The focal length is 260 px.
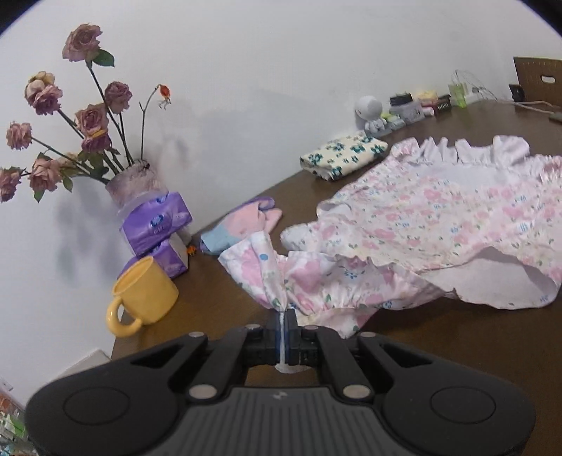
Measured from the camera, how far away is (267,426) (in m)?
0.05

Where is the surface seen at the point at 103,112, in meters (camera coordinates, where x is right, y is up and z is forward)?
(-0.347, 0.273, 0.365)

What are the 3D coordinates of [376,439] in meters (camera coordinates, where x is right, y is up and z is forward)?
(0.020, -0.039, 0.041)

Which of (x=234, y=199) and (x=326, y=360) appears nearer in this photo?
(x=326, y=360)

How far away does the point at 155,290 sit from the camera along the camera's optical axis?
0.37m

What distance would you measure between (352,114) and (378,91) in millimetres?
147

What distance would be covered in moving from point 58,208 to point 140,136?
0.33 meters

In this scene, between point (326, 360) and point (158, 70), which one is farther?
point (158, 70)

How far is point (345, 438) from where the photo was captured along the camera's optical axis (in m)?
0.04

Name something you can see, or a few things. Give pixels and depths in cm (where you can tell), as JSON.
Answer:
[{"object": "thin floral cotton-like dress", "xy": [439, 225]}, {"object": "brown grained wood table", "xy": [457, 347], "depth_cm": 14.9}, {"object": "glossy yellow mug", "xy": [146, 293], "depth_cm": 35.8}]

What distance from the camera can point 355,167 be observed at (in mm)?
504

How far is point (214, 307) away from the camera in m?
0.34

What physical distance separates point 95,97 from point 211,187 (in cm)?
43.6

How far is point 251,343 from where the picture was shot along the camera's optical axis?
98mm

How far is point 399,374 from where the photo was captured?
62mm

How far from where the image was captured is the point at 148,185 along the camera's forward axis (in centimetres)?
51.4

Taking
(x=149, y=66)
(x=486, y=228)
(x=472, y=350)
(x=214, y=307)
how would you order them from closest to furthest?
(x=472, y=350)
(x=486, y=228)
(x=214, y=307)
(x=149, y=66)

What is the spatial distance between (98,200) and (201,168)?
306 millimetres
